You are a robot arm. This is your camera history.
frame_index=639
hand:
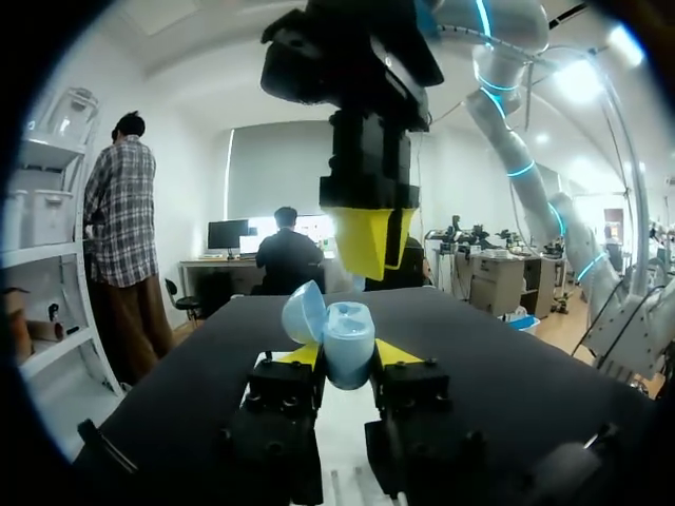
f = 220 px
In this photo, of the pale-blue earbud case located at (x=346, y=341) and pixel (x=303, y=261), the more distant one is pixel (x=303, y=261).
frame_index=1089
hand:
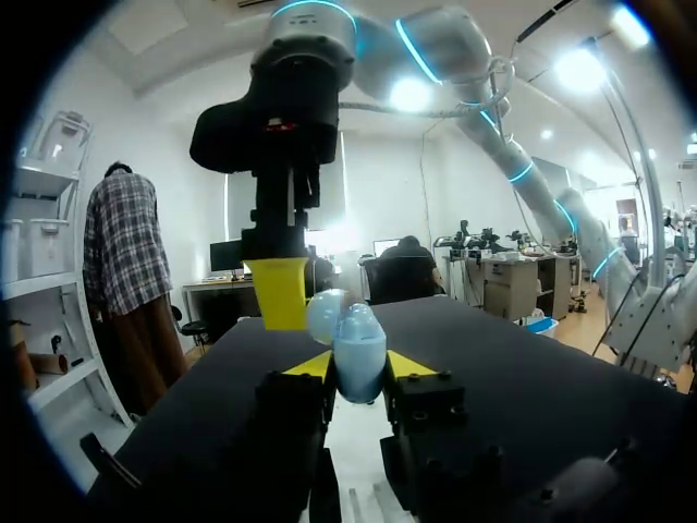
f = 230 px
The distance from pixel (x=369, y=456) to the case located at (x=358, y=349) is 0.15 m.
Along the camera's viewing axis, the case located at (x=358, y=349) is 0.10 m out.
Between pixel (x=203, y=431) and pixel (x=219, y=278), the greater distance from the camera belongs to pixel (x=219, y=278).
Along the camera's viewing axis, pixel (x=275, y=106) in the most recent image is 0.11 m out.
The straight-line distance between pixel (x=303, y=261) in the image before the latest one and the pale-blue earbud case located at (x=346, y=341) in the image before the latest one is 1.76 m.
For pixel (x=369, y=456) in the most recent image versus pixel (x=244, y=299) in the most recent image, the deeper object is pixel (x=244, y=299) in the most recent image.
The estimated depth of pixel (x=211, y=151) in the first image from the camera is 2.35 m.
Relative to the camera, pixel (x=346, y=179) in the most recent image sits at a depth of 2.65 m.
